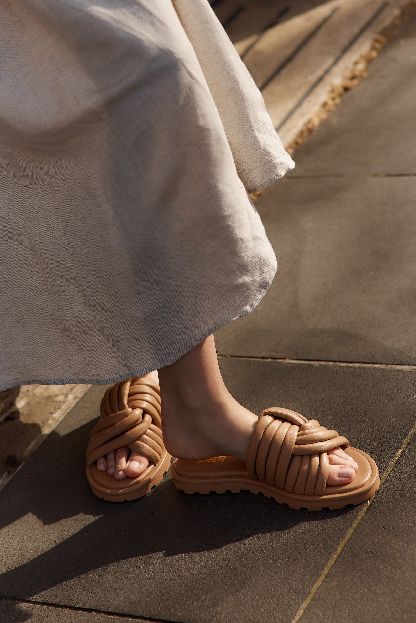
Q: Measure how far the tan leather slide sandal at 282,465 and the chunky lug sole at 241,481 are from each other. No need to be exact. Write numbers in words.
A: Three inches
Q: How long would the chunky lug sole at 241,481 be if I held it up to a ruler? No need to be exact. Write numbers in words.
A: Ten inches
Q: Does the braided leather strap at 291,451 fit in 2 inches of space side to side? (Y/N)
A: N
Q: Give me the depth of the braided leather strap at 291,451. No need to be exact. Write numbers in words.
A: Forty-two inches
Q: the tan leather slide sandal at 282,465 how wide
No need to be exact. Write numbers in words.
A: Five inches
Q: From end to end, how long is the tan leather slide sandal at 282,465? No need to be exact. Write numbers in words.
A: Ten inches
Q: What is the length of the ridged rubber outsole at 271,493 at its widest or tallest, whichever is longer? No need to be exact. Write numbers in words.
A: Ten inches
